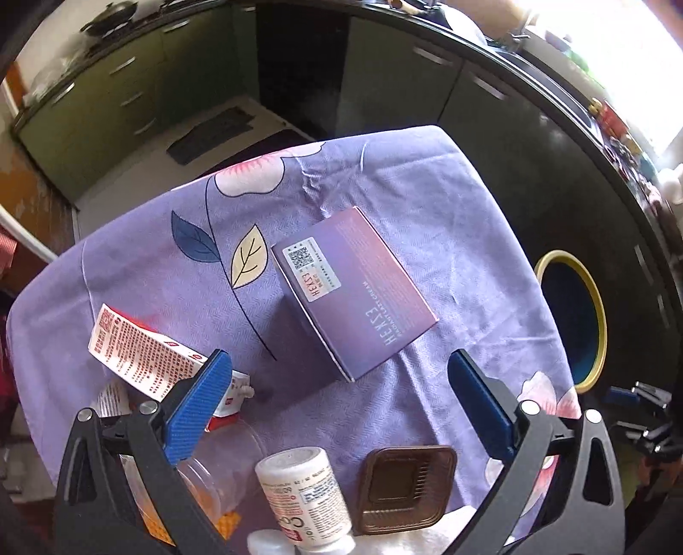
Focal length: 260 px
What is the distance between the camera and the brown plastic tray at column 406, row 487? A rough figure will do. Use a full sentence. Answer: The range from the camera to the brown plastic tray at column 406, row 487 is 15 cm.
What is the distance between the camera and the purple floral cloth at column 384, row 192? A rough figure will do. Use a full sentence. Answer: The range from the camera to the purple floral cloth at column 384, row 192 is 23 cm.
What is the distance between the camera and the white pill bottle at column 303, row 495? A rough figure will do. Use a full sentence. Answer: The range from the camera to the white pill bottle at column 303, row 495 is 11 cm.
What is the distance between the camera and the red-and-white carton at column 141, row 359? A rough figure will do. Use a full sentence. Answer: The range from the camera to the red-and-white carton at column 141, row 359 is 12 cm.
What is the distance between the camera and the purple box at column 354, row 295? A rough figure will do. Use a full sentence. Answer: The range from the camera to the purple box at column 354, row 295 is 12 cm.
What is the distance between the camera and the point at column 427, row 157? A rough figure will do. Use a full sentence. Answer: The range from the camera to the point at column 427, row 157 is 25 cm.
